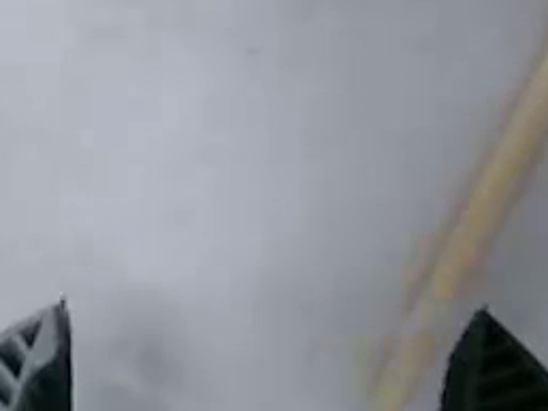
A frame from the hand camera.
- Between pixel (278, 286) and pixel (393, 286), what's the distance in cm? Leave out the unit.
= 1.9
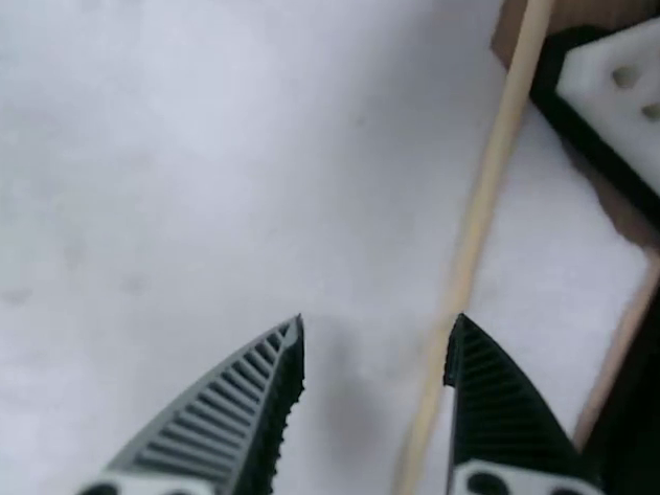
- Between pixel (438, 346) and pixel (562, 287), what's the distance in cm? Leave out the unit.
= 4.0
